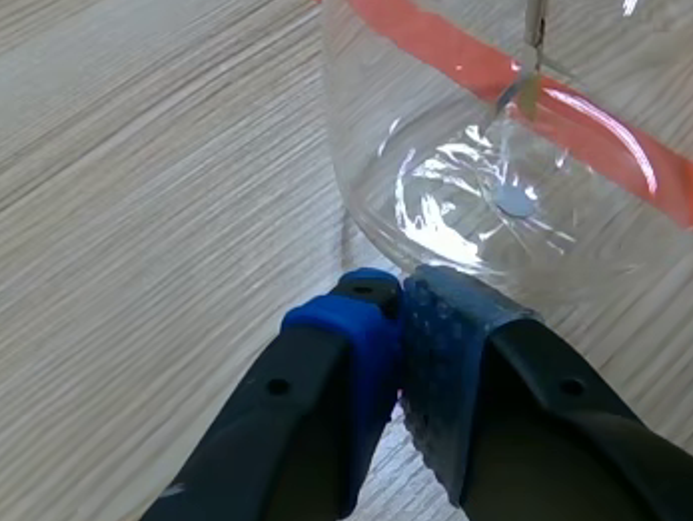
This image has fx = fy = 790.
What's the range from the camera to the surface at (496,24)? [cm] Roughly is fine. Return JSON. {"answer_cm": 25}
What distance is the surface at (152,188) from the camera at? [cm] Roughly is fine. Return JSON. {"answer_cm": 22}
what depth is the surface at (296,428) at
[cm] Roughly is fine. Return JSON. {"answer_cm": 9}
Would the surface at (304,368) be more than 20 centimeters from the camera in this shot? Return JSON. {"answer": false}
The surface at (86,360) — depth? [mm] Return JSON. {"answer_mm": 191}
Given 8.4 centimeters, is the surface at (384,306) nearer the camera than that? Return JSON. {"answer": false}
